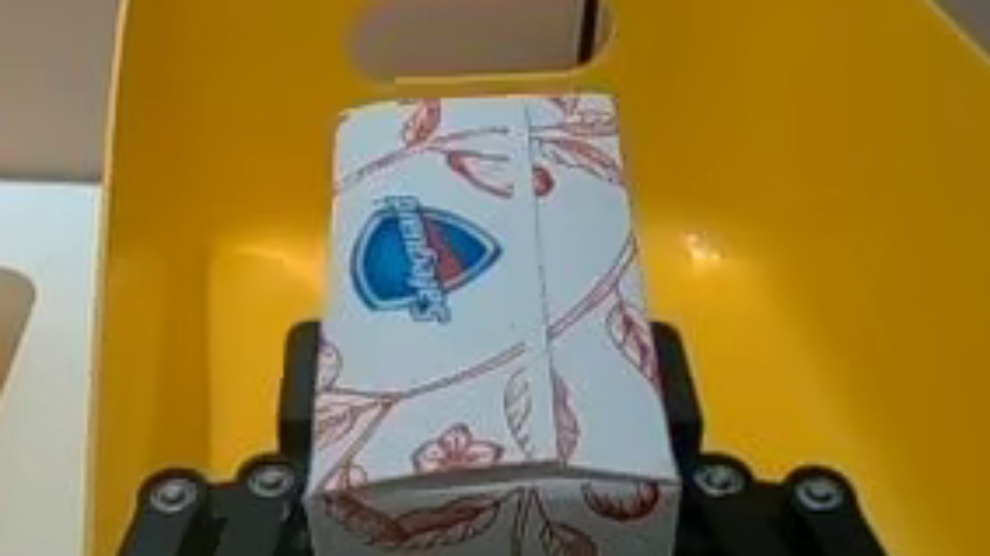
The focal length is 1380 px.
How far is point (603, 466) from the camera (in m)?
0.137
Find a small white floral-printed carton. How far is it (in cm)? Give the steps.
Pixel: (491, 463)
Edges: (320, 386), (656, 370)
Apparent size = √((656 − 320)² + (386 − 370)²) = 336 px
True size ≈ 3.5 cm
Distance from the camera = focal length × true size / apparent size = 1380 × 3.5 / 336 = 14.4 cm
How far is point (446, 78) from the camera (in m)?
0.424
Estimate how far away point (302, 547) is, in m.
0.148
